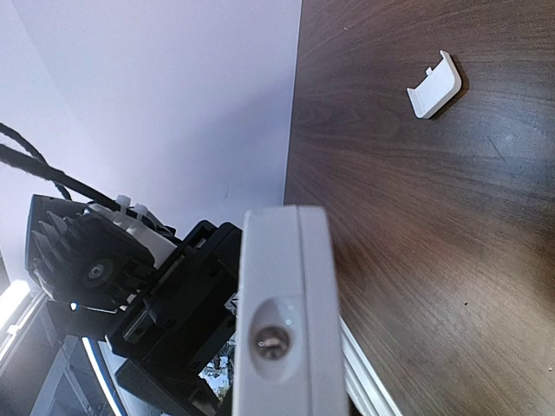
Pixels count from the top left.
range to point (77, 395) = 293.6 centimeters
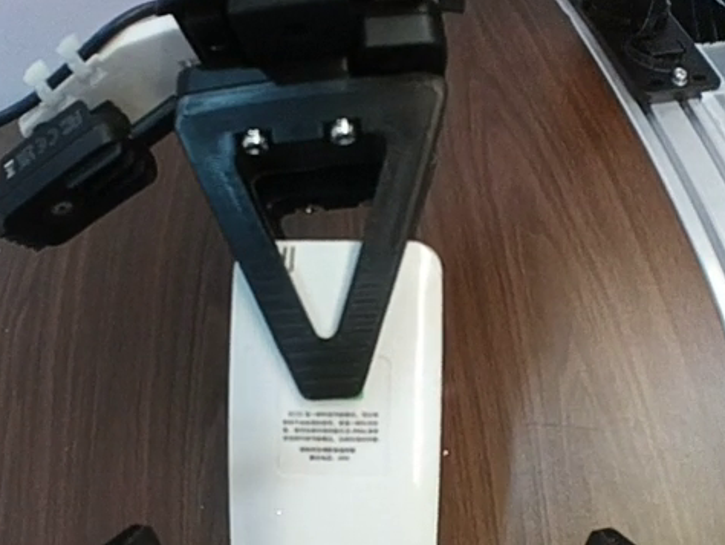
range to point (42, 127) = 13.2 centimeters
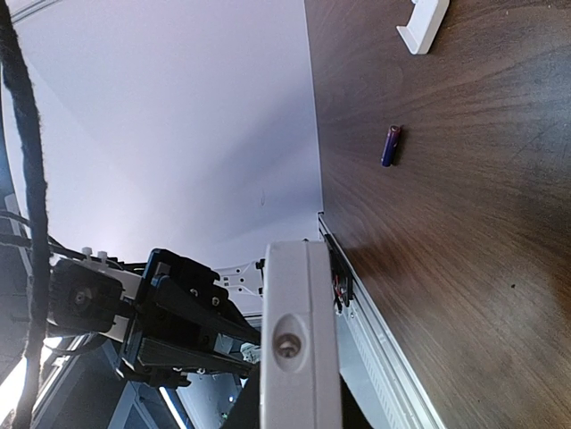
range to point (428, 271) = 22.3 centimeters
